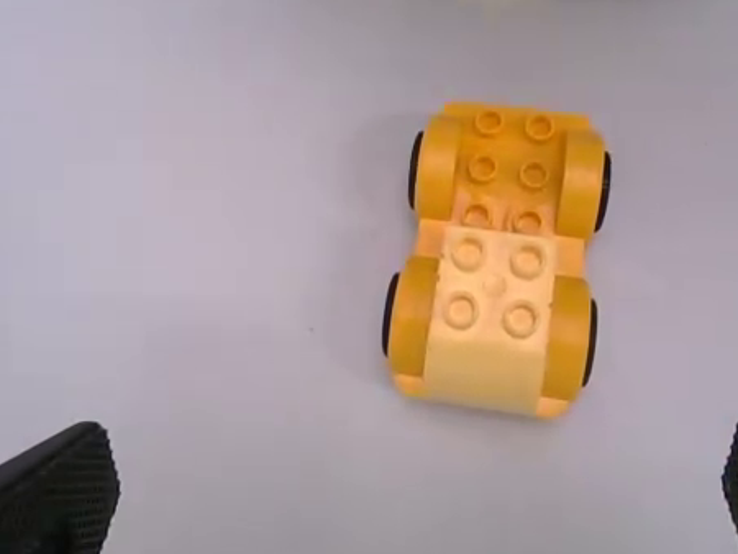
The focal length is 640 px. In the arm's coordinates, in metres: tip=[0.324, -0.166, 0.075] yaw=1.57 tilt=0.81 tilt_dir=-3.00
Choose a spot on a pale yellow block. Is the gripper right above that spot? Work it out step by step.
Pale yellow block: at (491, 318)
Where the gripper would land: (473, 453)
Offset right in the image ~ 0.008 m
Offset up in the image ~ 0.033 m
Image right, in the arm's axes = (cos(yaw), sin(yaw)) = (cos(1.57), sin(1.57)) = (0.001, 1.000)
Image up, in the arm's axes = (-sin(yaw), cos(yaw)) = (-1.000, 0.001)
Move = offset right * image right + offset up * image up = 0.008 * (0.001, 1.000) + 0.033 * (-1.000, 0.001) = (-0.033, 0.008) m
Target = tip + move = (0.324, -0.166) + (-0.033, 0.008) = (0.291, -0.158) m
Distance to move = sqrt((-0.033)**2 + 0.008**2) = 0.034 m
Lined up (within 0.02 m)? 0.034 >= 0.02, so no
